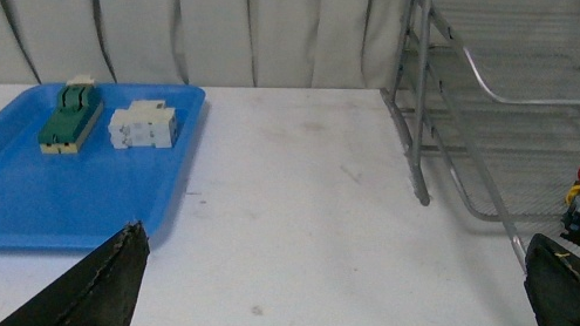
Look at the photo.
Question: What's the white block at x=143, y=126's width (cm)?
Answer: Just about 8.2 cm.

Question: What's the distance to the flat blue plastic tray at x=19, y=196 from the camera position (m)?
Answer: Roughly 0.514 m.

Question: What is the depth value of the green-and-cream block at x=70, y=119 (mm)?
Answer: Approximately 604 mm.

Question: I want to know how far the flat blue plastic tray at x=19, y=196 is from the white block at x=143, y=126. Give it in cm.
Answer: They're about 15.7 cm apart.

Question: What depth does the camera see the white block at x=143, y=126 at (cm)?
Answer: Its depth is about 58.4 cm.

